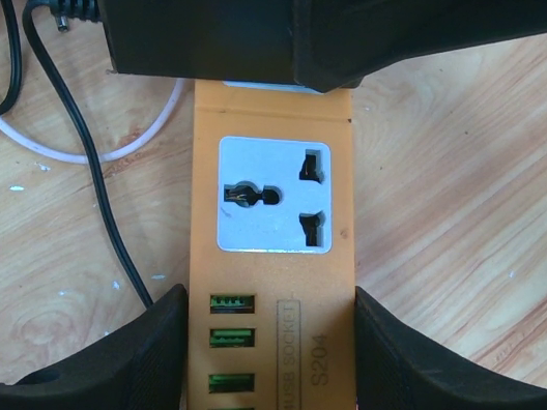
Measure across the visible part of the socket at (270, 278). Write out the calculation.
Actual size: about 4.8 cm
Edge pixels: (190, 278), (354, 278)
Size in the image = 354 - 190 = 164 px
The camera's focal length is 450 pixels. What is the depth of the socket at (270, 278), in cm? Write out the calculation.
Distance from the camera = focal length * actual size / size in the image = 450 * 4.8 / 164 = 13.2 cm
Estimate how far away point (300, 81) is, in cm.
12.0
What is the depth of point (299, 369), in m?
0.126
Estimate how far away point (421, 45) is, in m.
0.098
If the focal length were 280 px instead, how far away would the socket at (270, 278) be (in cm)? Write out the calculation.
Distance from the camera = focal length * actual size / size in the image = 280 * 4.8 / 164 = 8.2 cm
